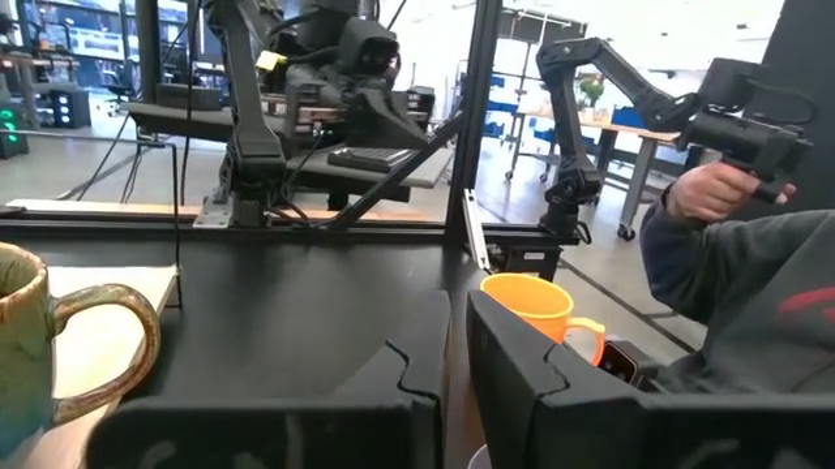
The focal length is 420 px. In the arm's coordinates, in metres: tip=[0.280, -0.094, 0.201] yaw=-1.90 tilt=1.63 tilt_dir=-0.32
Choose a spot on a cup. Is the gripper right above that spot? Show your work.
Cup: at (35, 314)
Going straight down, the gripper lands: below the picture
Offset right in the picture: about -0.175 m
Offset up in the picture: about 0.067 m
Picture right, in the arm's axes = (cos(yaw), sin(yaw)) = (cos(-1.90), sin(-1.90)) = (-0.323, -0.946)
Picture up, in the arm's axes = (-sin(yaw), cos(yaw)) = (0.946, -0.323)
Move = offset right * picture right + offset up * picture up = -0.175 * (-0.323, -0.946) + 0.067 * (0.946, -0.323) = (0.120, 0.144) m
New position = tip + move = (0.280, -0.094) + (0.120, 0.144) = (0.400, 0.050) m
Length of the move = sqrt(0.120^2 + 0.144^2) = 0.187 m
Lined up (within 0.02 m)? 0.187 >= 0.02, so no
